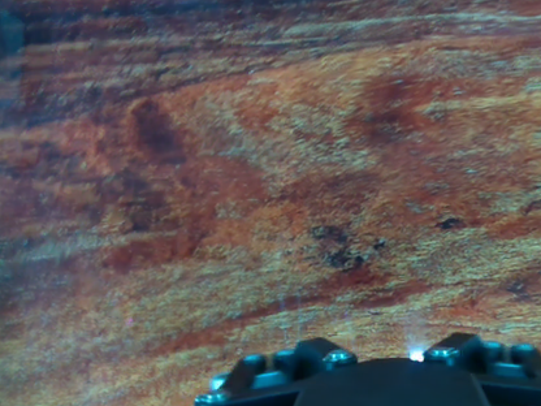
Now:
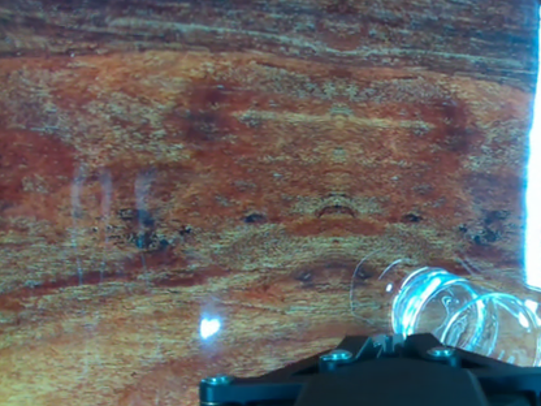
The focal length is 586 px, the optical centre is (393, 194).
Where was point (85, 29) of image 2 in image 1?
[261, 44]
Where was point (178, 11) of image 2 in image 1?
[350, 8]
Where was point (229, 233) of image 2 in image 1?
[425, 243]
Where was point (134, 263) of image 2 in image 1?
[331, 284]
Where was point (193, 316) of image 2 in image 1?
[398, 340]
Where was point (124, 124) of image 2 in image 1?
[307, 136]
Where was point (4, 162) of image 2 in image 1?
[198, 190]
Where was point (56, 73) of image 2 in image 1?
[238, 93]
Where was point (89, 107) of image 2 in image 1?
[271, 123]
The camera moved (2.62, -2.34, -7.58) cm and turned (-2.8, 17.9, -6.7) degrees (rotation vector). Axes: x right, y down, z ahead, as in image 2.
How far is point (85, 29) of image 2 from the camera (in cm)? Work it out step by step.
In image 1: (261, 44)
Lens distortion: small
With the camera's turn undone = (261, 44) rotated by (2.8, -17.9, 6.7) degrees = (67, -37)
Shift in y = -37 - 29 = -66 px
Pixels from centre = -37 - 194 = -231 px
Depth = (focal length * move down - pixels from centre * move ahead) / shift = (586 * (-2.34) - (-231) * (-7.58)) / (-66) = (-1371.24 - 1750.98) / (-66) = -3122.22 / (-66) = 47.3 cm
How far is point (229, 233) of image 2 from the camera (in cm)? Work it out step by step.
In image 1: (425, 243)
Lens distortion: small
With the camera's turn undone = (425, 243) rotated by (2.8, -17.9, 6.7) degrees = (235, 208)
Shift in y = 208 - 233 = -25 px
Pixels from centre = 208 - 194 = 14 px
Depth = (focal length * move down - pixels from centre * move ahead) / shift = (586 * (-2.34) - 14 * (-7.58)) / (-25) = (-1371.24 - (-106.12)) / (-25) = -1265.12 / (-25) = 50.6 cm
